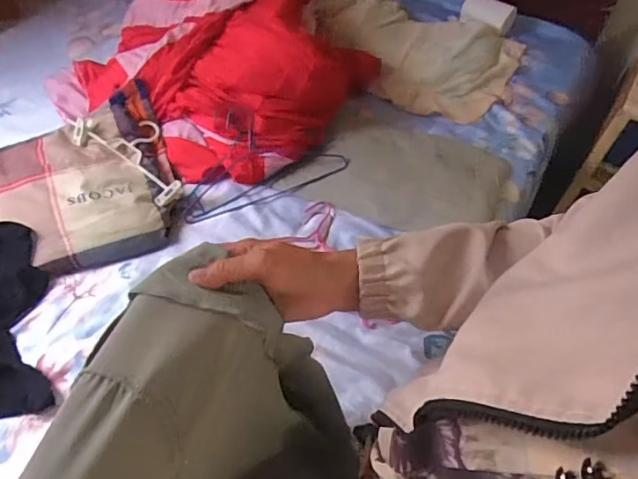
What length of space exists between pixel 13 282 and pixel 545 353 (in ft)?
3.26

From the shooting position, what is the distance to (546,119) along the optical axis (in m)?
1.28

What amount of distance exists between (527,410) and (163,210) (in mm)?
927

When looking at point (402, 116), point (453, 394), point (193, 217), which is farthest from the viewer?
point (402, 116)

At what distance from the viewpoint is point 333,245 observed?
1.07 meters

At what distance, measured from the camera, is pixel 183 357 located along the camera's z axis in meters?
0.37

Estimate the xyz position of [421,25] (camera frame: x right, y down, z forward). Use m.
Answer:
(0.294, -0.609, 1.447)

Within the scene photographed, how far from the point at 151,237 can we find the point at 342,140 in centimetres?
46.8

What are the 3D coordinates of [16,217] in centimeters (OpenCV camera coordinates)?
(-59.7, -4.3, 100.7)

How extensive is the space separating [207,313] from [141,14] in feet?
3.75

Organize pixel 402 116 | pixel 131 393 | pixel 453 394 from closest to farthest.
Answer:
pixel 453 394
pixel 131 393
pixel 402 116

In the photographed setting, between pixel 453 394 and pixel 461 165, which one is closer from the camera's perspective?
pixel 453 394

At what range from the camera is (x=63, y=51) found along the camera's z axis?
55.96 inches

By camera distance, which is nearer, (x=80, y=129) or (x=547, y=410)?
(x=547, y=410)

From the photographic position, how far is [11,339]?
0.94m

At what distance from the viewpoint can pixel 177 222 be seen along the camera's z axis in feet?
3.46

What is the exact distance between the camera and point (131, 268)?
100.0 cm

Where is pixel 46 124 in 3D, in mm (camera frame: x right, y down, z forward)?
(-684, -288, 1275)

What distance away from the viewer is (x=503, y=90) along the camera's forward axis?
132.5cm

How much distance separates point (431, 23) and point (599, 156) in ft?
1.92

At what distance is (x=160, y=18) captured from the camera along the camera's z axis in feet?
4.19

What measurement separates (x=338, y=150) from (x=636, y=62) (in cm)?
98.9

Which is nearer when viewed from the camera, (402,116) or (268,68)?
(268,68)
